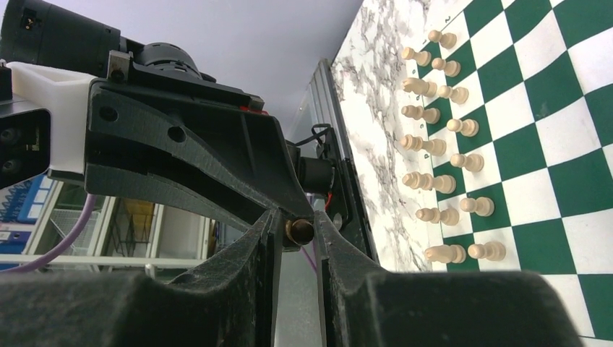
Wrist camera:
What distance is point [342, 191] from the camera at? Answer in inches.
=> 20.1
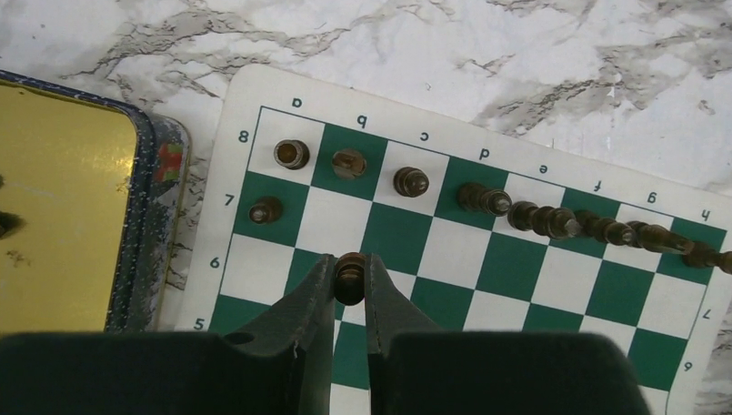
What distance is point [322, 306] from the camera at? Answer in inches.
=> 3.8
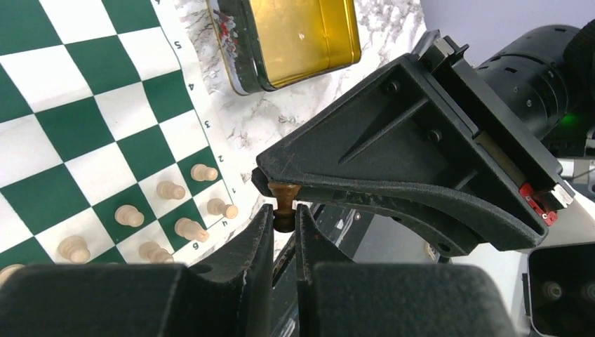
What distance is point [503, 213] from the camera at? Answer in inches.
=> 4.9
